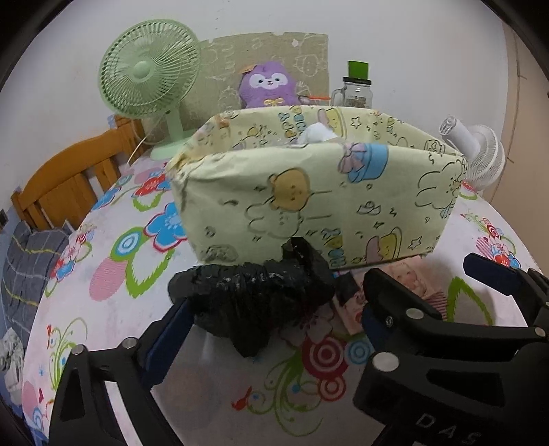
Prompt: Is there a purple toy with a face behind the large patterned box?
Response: Yes, there is.

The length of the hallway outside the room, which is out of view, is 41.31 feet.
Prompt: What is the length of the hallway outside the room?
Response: 41.31 feet.

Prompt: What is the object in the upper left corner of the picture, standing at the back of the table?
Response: It is a green fan.

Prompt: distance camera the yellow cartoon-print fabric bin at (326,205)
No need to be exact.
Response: Approx. 108 mm

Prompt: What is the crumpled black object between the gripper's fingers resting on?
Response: The patterned tabletop.

